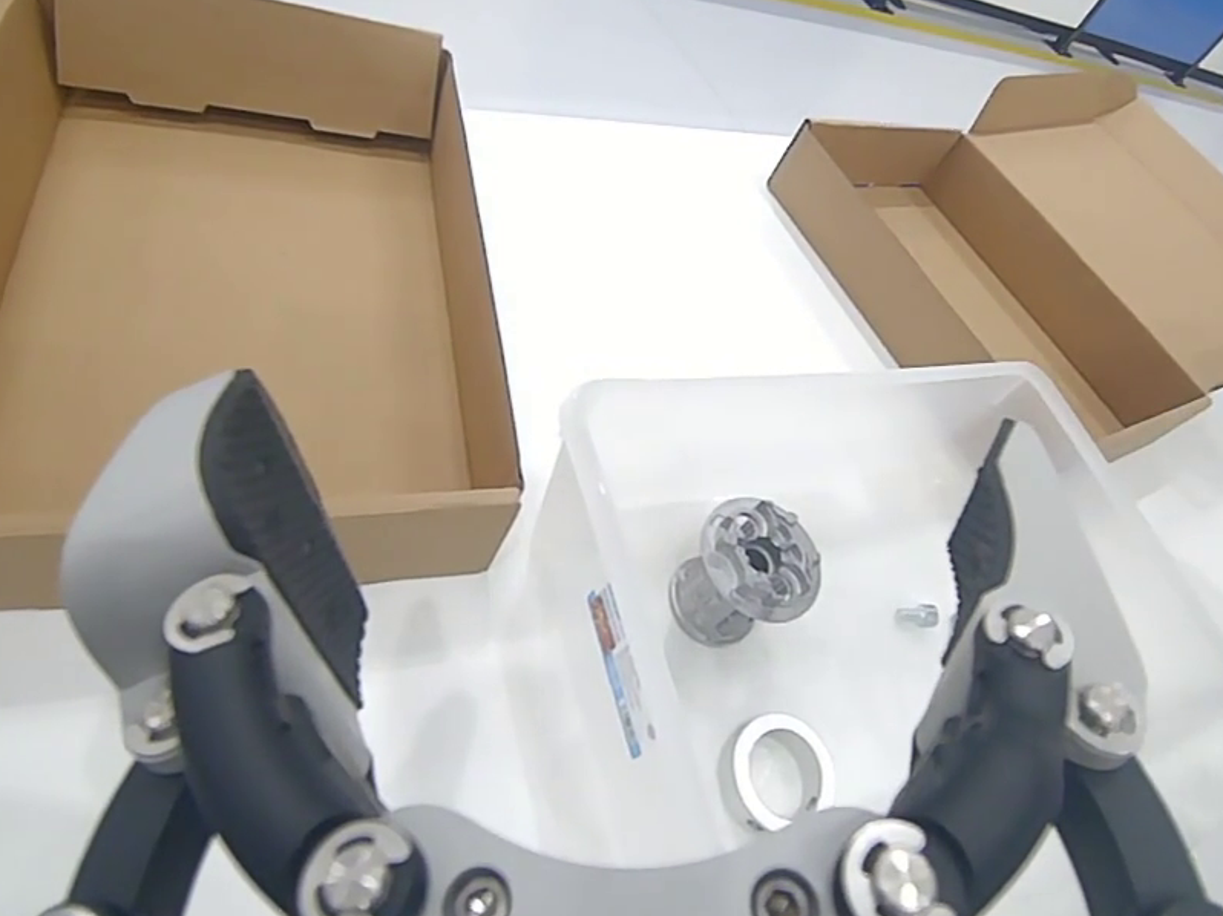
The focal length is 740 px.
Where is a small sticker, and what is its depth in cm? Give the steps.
Position in the image: (618, 662)
Edges: (595, 590), (643, 749)
Apparent size = √((643 - 595)² + (749 - 590)²) = 166 px
True size ≈ 5.8 cm
Distance = focal length × true size / apparent size = 740 × 5.8 / 166 = 25.9 cm
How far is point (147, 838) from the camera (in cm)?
8.0
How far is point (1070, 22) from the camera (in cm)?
296.9
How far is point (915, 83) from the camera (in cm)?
231.9
